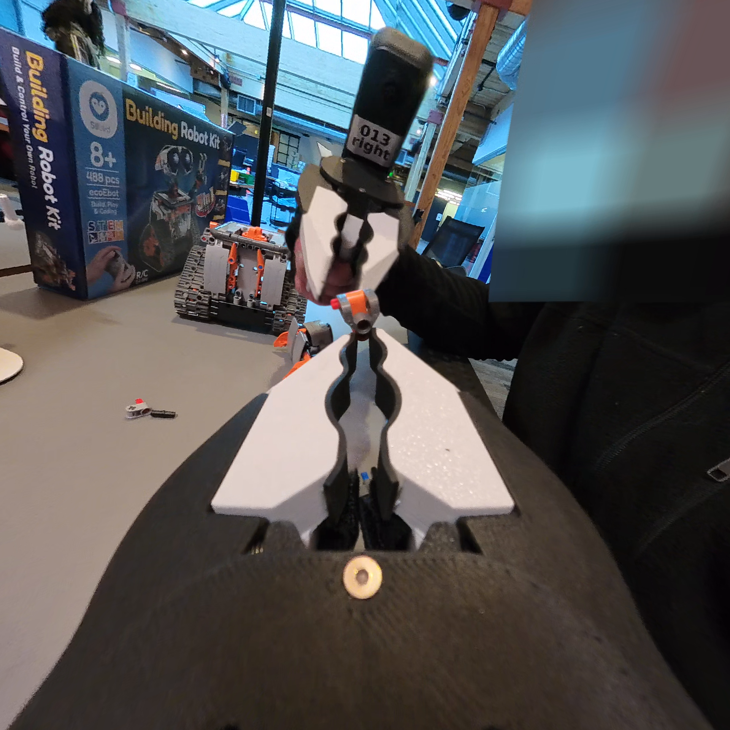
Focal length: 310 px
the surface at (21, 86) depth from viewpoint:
0.26 m
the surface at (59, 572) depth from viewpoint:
0.15 m
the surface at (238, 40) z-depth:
4.89 m
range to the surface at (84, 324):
0.32 m
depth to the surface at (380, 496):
0.08 m
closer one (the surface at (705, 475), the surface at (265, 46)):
the surface at (705, 475)
